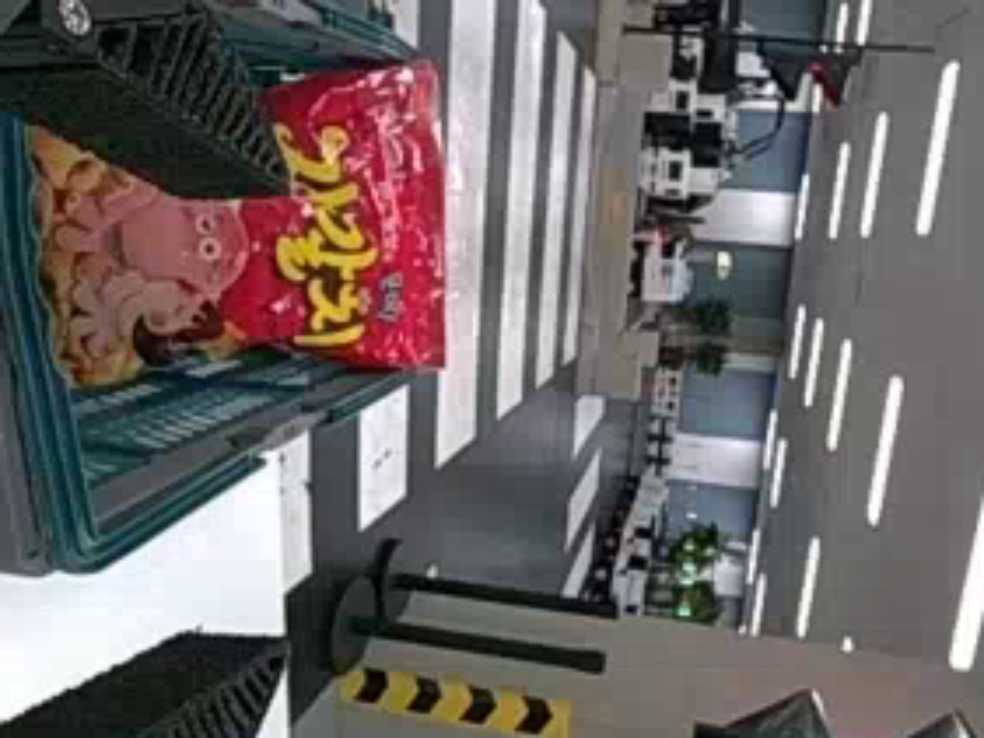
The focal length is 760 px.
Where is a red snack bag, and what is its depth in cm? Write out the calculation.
Position in the image: (341, 299)
Opposite edges: (332, 75), (332, 355)
Size in pixels = 355 - 75 = 280 px
True size ≈ 15.1 cm
Distance from the camera = focal length · true size / size in pixels = 760 · 15.1 / 280 = 41.0 cm
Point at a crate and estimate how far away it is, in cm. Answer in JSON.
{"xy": [71, 466], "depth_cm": 22.3}
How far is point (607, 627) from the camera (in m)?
3.10
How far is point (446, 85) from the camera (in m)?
2.93
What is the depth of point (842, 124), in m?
10.20
